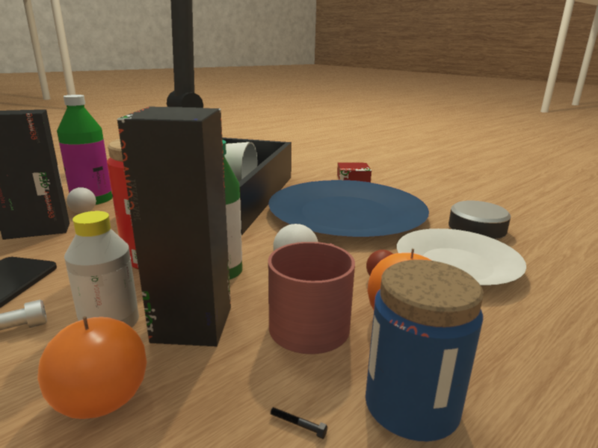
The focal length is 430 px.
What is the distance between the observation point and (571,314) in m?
0.467

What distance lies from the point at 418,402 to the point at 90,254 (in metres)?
0.298

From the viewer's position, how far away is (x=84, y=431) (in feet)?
1.044

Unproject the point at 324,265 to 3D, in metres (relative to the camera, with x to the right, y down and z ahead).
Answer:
(0.027, 0.043, 0.449)

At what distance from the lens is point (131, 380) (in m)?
0.318

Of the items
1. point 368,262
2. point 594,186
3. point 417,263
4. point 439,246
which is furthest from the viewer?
point 594,186

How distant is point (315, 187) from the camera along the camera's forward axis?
0.810 metres

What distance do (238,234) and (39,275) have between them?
236 mm

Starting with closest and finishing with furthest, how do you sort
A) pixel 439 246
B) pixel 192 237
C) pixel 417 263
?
pixel 417 263 → pixel 192 237 → pixel 439 246

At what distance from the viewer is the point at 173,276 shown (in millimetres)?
379

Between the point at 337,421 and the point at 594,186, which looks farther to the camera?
the point at 594,186

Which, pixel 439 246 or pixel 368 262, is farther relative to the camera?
pixel 439 246

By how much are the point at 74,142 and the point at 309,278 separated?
18.76 inches

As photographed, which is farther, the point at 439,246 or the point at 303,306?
the point at 439,246

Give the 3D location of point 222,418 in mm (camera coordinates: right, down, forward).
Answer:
(-58, 148, 331)

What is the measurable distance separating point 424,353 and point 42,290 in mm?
427

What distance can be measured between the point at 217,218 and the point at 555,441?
1.032 feet

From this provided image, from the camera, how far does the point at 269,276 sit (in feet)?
1.314

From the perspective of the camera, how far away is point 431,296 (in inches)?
11.05

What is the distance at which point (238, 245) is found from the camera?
51.7 centimetres

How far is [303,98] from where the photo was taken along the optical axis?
210.5 cm

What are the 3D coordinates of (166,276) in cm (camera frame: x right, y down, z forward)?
(-11.6, 4.6, 38.0)

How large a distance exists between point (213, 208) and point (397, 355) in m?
0.189
